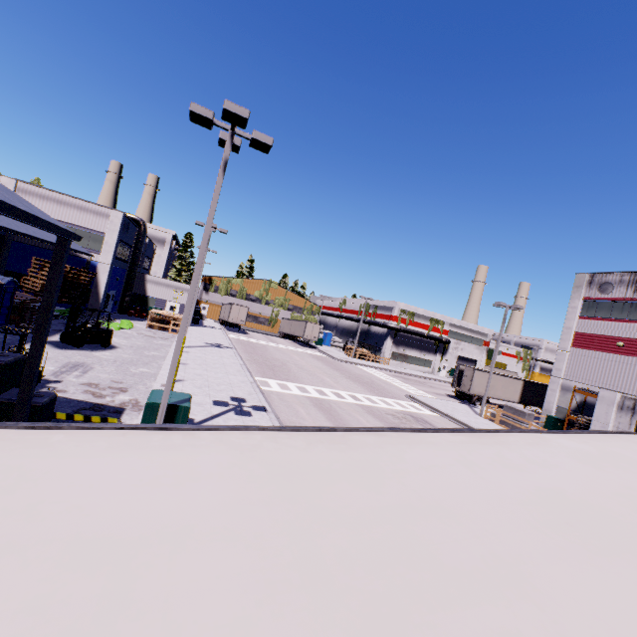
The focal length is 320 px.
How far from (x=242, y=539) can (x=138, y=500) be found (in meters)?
0.56

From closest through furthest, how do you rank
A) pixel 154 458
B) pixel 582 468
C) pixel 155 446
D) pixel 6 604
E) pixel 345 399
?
pixel 6 604 < pixel 154 458 < pixel 155 446 < pixel 582 468 < pixel 345 399

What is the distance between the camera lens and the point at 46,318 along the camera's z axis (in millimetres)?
8422

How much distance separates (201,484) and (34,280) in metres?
19.6

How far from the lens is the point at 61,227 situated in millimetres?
7465

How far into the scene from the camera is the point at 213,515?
150 cm

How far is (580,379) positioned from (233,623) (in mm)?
36204

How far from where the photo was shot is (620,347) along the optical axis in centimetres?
2614

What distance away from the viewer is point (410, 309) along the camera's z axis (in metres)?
55.2

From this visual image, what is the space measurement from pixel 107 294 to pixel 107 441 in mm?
35383

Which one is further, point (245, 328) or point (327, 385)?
point (245, 328)

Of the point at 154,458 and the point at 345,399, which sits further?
the point at 345,399

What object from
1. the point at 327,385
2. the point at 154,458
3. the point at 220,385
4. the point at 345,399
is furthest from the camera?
the point at 327,385

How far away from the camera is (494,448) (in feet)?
9.77

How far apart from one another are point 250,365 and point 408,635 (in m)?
25.8

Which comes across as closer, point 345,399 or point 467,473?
point 467,473

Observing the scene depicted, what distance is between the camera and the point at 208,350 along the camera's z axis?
87.0 ft

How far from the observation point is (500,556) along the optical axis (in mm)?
1524

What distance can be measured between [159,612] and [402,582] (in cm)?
90

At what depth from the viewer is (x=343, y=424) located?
55.1ft

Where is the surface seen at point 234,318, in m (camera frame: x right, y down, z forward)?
(-12.46, -0.07, 47.19)

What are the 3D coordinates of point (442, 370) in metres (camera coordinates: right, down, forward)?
(23.08, 9.73, 59.31)

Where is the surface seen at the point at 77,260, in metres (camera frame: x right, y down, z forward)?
(-21.91, -5.28, 28.91)
